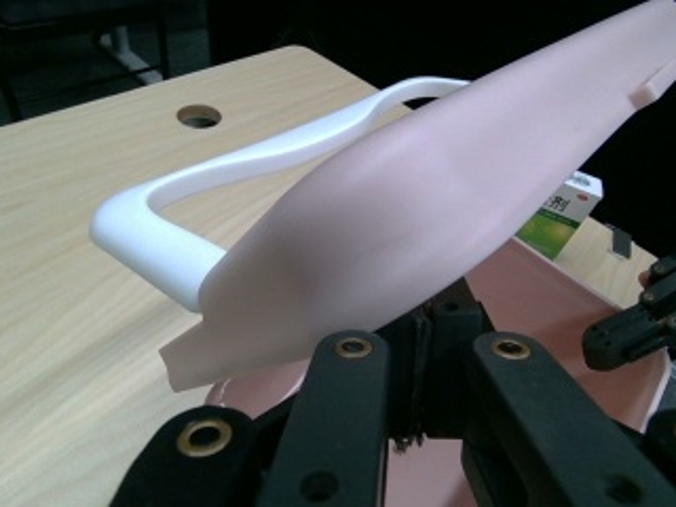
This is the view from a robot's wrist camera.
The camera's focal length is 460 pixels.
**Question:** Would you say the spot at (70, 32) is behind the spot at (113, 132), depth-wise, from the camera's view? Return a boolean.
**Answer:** True

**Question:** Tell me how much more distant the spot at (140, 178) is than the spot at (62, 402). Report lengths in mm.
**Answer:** 152 mm more distance.

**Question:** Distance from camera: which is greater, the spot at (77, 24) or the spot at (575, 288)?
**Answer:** The spot at (77, 24) is the farther one.

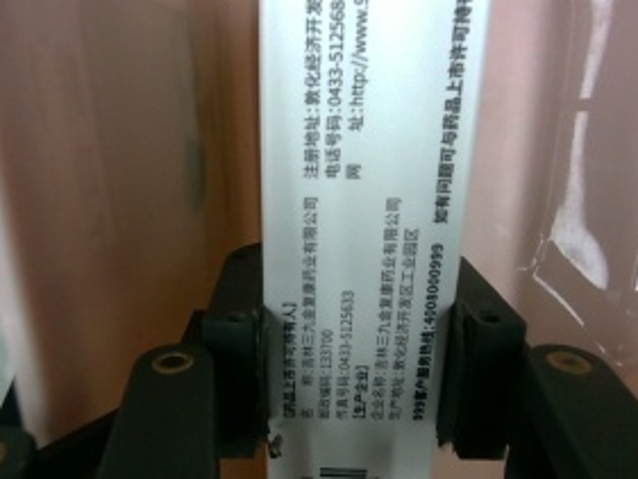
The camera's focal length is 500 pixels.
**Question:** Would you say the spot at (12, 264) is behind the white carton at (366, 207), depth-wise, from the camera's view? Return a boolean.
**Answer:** False

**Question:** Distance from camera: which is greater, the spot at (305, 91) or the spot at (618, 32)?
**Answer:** The spot at (618, 32) is the farther one.

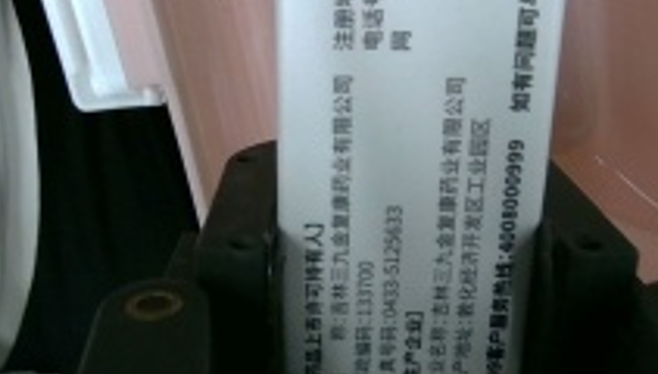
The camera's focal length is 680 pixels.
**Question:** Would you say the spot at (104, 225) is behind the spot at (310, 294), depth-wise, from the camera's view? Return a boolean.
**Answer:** True

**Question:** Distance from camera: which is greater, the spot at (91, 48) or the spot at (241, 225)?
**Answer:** The spot at (91, 48) is the farther one.

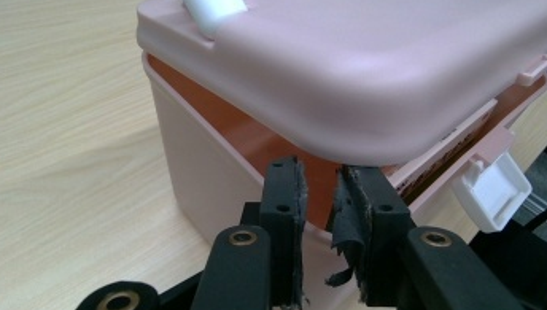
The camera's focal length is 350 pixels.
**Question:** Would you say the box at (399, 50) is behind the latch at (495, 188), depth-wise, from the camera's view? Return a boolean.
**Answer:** False

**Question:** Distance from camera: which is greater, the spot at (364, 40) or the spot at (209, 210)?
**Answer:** The spot at (209, 210) is the farther one.

